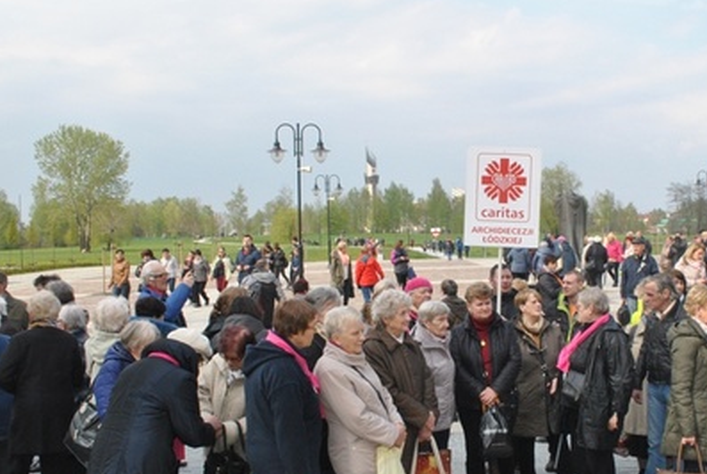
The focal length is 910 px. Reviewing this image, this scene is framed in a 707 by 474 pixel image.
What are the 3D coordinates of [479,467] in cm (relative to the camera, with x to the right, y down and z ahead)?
(99, 180, 707)

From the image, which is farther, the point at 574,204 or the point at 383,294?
the point at 574,204

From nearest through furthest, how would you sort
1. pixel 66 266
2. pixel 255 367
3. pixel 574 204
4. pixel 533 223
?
pixel 255 367 → pixel 533 223 → pixel 574 204 → pixel 66 266

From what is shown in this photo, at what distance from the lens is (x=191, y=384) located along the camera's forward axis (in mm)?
5235

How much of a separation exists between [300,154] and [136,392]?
27.6 meters

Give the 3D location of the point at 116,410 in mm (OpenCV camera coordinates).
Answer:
(-1296, 958, 5178)

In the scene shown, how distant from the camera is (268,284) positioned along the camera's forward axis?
10.0m

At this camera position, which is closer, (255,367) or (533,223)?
(255,367)

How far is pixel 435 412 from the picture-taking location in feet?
20.5

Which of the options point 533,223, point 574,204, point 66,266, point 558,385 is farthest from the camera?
point 66,266

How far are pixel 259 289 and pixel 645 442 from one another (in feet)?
14.2

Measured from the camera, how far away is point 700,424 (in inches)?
242

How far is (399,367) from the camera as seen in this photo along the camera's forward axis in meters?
5.93

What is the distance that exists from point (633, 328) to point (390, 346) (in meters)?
2.59

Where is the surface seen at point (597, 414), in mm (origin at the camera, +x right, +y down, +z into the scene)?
(1789, 1303, 6573)

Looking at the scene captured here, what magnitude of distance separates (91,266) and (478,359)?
58.5 m

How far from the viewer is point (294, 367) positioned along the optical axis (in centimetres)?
503

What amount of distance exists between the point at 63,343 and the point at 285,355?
251 centimetres

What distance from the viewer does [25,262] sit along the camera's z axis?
66.6m

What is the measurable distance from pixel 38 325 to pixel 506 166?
4.29m

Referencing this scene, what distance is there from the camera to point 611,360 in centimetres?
661

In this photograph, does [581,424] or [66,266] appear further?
[66,266]

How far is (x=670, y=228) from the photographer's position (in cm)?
6924
